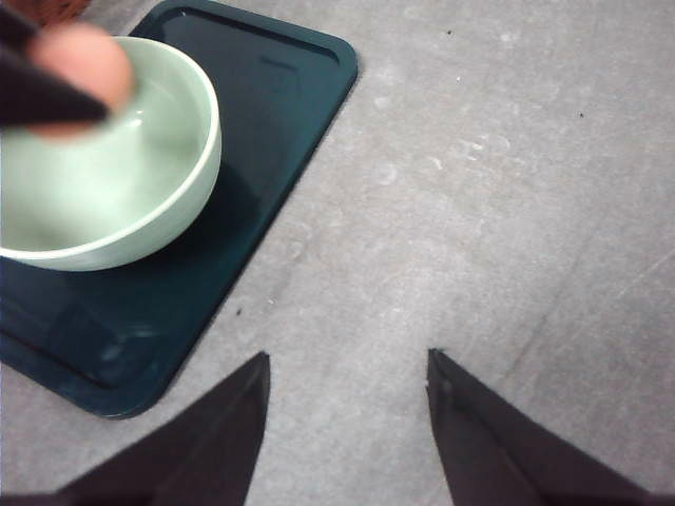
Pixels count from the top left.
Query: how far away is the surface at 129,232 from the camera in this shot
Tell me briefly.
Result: The surface at 129,232 sits about 200 millimetres away.
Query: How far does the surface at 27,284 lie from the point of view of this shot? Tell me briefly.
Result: 260 millimetres or so.
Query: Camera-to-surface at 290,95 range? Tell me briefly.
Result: Estimated at 309 millimetres.
